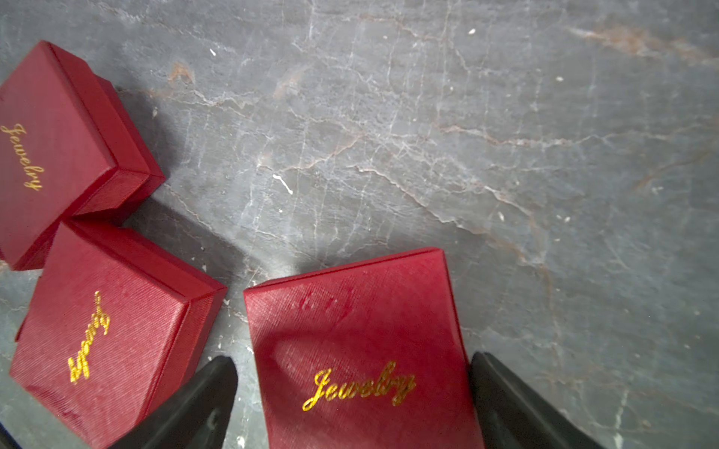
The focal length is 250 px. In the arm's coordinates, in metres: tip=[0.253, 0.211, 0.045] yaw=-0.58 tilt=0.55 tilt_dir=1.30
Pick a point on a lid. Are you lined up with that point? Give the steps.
Lid: pixel (350, 319)
Spot straight below the gripper: (353, 366)
Offset right in the image: about -0.002 m
Offset up in the image: about 0.017 m
Image right, in the arm's axes = (cos(yaw), sin(yaw)) = (cos(-0.58), sin(-0.58)) = (0.836, -0.548)
Image up, in the arm's axes = (-sin(yaw), cos(yaw)) = (0.548, 0.836)
Move = offset right * image right + offset up * image up = -0.002 * (0.836, -0.548) + 0.017 * (0.548, 0.836) = (0.008, 0.015) m
Goal = tip + move = (0.253, 0.211) + (0.008, 0.015) = (0.261, 0.226) m
Length of the move = sqrt(0.008^2 + 0.015^2) = 0.017 m
Lined up (within 0.02 m)? 0.017 < 0.02, so yes
